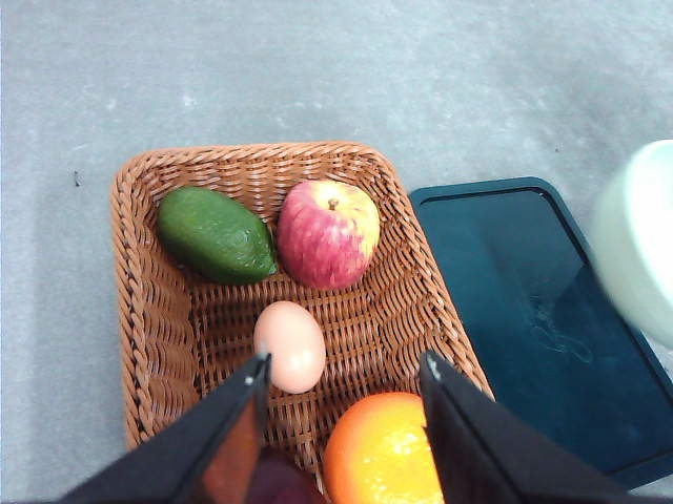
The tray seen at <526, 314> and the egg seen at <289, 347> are 0.210 m apart.
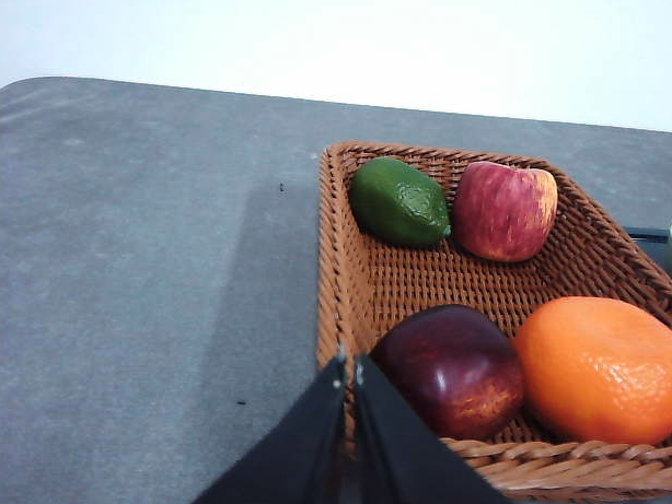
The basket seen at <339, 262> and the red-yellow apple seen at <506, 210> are 0.138 m apart.
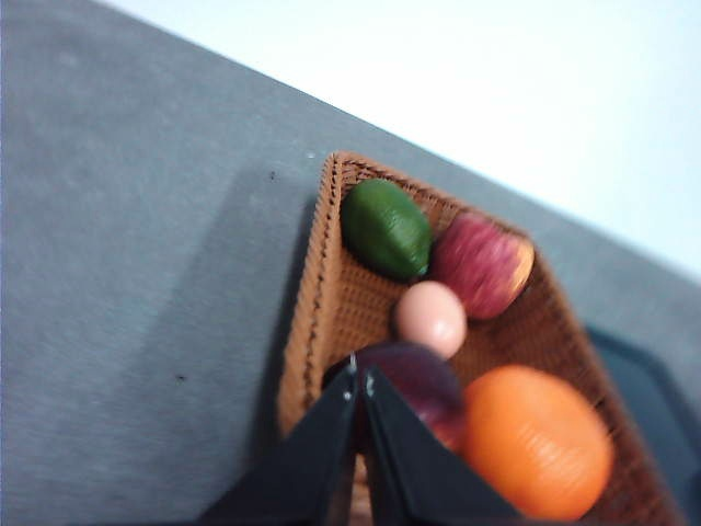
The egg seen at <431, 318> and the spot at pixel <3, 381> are 0.210 m apart.
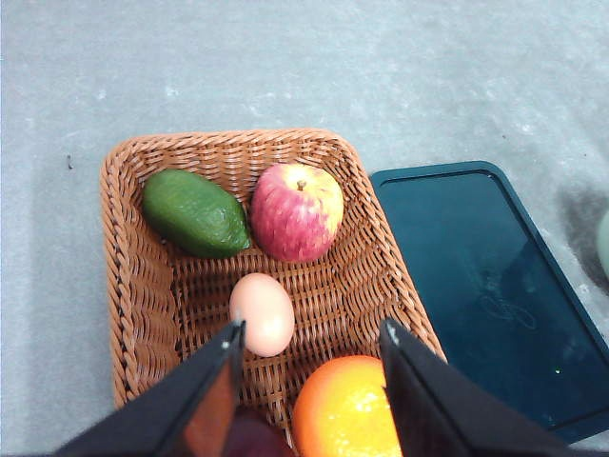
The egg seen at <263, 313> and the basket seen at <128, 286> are 0.085 m apart.
